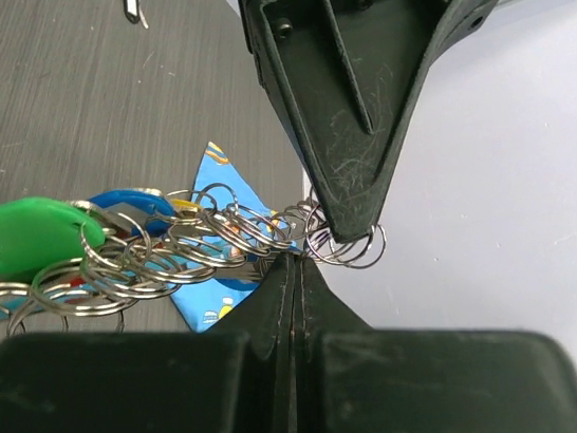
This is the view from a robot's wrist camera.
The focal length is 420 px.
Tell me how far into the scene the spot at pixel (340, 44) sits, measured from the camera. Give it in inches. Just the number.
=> 5.2
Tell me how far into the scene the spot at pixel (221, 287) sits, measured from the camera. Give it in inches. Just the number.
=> 20.3
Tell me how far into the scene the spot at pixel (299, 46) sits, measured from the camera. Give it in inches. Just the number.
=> 5.6
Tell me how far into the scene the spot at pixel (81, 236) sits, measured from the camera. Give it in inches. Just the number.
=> 5.0
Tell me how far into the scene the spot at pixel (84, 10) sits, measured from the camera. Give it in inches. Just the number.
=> 17.9
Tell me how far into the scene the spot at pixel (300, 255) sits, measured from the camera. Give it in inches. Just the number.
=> 5.5
